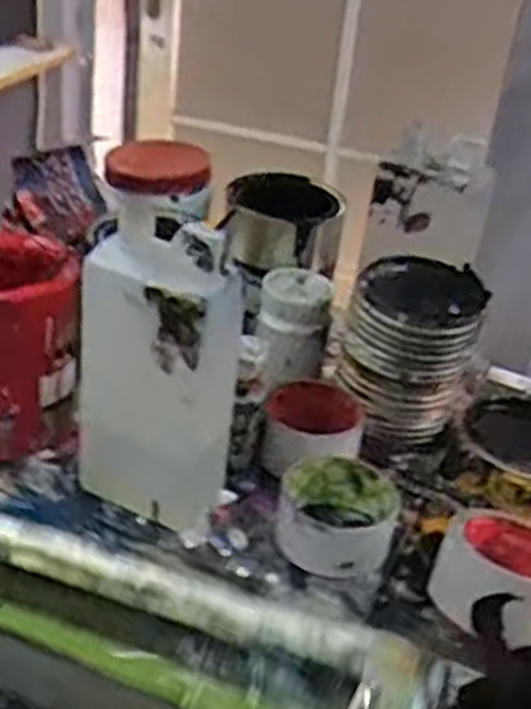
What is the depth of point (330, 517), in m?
0.671
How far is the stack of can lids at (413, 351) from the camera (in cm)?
79.3
